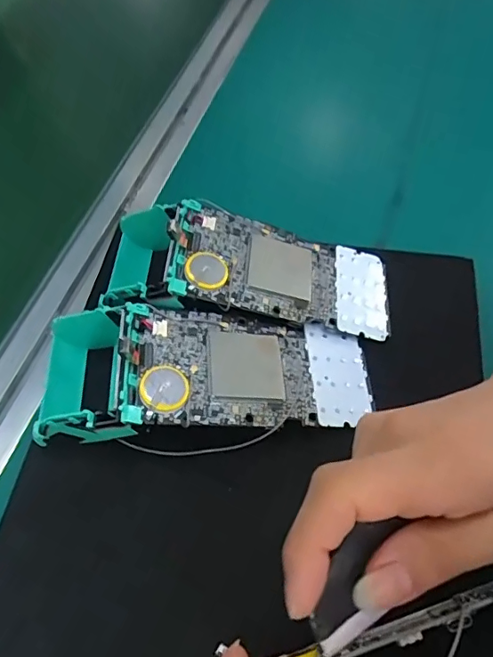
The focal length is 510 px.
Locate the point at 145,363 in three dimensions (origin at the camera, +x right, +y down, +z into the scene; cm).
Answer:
(-5.2, 1.8, 26.0)

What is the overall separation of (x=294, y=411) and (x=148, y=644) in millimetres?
127

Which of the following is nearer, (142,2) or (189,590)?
(189,590)

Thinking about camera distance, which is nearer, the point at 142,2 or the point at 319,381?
the point at 319,381

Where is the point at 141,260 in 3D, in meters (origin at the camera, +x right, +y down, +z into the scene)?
(-0.070, -0.045, 0.340)

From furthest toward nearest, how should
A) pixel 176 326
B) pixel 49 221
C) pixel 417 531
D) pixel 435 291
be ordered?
1. pixel 49 221
2. pixel 435 291
3. pixel 176 326
4. pixel 417 531

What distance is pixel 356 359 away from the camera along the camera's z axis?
0.302m

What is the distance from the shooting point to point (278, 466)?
0.866 feet

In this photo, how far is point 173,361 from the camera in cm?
26.5

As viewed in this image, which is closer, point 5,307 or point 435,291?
point 435,291

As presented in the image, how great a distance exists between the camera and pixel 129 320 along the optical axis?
10.61 inches

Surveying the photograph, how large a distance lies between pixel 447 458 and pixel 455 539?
0.087 ft

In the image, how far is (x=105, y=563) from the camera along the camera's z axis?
0.245 meters

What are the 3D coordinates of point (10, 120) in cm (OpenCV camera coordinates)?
(-35.3, -31.0, 76.0)

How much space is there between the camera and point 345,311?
1.015ft

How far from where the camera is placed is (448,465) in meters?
0.165

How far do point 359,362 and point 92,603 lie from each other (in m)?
0.186

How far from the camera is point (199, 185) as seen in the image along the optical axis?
0.679 metres

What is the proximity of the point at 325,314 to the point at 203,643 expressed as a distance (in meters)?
0.179

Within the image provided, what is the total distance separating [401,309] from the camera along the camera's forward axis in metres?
0.343

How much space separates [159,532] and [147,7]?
167.7 cm

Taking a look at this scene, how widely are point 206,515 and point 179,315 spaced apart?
0.106 m

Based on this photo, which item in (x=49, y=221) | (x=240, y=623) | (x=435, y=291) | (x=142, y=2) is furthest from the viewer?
(x=142, y=2)
